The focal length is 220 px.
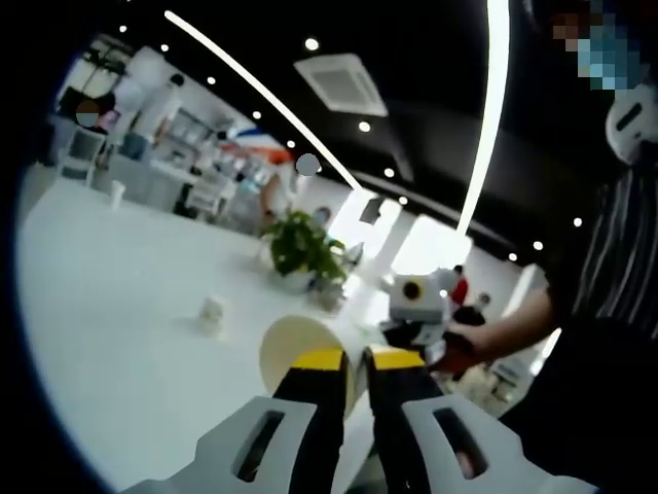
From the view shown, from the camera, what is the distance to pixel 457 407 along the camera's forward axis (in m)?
0.051

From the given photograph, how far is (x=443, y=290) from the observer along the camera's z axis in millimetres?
256

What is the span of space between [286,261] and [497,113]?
194.8 centimetres

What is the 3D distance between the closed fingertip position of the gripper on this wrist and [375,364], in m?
0.037

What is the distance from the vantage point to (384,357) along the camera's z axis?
0.309 feet

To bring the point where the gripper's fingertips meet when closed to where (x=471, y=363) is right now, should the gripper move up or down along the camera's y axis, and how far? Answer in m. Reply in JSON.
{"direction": "down", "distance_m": 0.118}

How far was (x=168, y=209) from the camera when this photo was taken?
1930mm

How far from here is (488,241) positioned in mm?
4742

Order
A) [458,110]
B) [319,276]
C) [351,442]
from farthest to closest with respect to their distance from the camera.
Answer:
1. [458,110]
2. [319,276]
3. [351,442]

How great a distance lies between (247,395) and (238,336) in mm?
167

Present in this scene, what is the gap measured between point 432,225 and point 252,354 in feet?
17.727

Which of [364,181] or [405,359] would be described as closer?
[405,359]

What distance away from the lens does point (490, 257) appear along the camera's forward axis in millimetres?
4676

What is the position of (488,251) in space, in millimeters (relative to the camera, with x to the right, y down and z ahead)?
(3412, -39, 4712)

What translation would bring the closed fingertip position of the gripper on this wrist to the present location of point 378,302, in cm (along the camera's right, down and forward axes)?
(19.5, 30.0, 141.7)

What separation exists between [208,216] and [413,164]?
3503 mm

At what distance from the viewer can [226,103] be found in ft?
11.513

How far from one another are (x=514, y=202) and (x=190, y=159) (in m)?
6.365

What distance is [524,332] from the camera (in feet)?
0.825

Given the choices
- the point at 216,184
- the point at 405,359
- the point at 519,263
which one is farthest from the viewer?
the point at 519,263

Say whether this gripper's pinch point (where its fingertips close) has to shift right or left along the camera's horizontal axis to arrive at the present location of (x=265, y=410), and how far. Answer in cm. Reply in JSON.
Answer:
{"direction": "left", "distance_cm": 2.6}

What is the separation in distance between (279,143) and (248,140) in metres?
0.961

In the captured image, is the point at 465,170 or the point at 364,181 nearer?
the point at 465,170

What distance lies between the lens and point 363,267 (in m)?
5.431

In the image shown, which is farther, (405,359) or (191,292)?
(191,292)

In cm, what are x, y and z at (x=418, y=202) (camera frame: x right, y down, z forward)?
(155.5, -118.3, 484.4)

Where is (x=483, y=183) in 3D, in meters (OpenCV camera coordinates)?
(2.175, -1.147, 3.022)
